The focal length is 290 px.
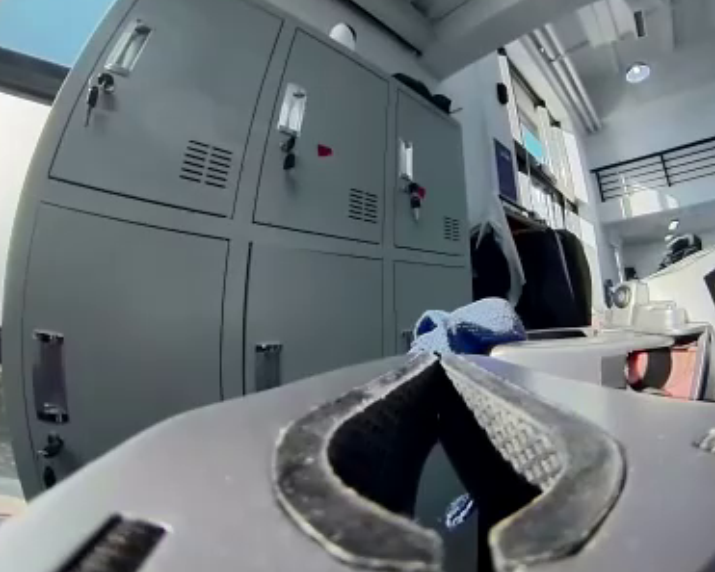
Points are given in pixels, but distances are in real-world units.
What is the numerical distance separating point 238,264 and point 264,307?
0.074 m

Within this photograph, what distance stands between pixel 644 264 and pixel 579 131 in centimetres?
338.6

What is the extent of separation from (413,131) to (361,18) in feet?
3.578

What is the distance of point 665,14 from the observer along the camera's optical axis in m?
1.569

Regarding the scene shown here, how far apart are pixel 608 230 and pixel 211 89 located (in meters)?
6.959

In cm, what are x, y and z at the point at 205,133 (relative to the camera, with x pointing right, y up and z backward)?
(-24.2, 21.4, -39.7)

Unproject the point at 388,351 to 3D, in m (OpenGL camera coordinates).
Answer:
(0.059, -0.133, -0.597)

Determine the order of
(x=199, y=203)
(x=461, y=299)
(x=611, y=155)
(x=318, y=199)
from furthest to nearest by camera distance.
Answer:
1. (x=611, y=155)
2. (x=461, y=299)
3. (x=318, y=199)
4. (x=199, y=203)

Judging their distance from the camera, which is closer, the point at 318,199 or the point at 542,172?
the point at 318,199

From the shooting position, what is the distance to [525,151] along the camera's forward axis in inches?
112.83

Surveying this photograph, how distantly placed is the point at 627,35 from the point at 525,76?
2165 mm

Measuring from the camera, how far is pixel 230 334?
430 mm

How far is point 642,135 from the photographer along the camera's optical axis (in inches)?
134.86

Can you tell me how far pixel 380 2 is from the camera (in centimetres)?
104.2

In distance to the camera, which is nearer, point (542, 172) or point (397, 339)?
point (397, 339)

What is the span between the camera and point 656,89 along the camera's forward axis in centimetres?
284.7

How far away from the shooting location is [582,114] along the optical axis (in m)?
3.940

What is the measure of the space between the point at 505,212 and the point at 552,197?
310.9cm

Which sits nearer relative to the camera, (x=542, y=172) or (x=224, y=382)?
(x=224, y=382)

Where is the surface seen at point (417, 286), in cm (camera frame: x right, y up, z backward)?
(13.2, -0.2, -65.3)

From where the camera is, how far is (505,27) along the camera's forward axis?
970 millimetres

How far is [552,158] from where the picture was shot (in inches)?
150.65

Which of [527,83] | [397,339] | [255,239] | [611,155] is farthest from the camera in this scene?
[611,155]
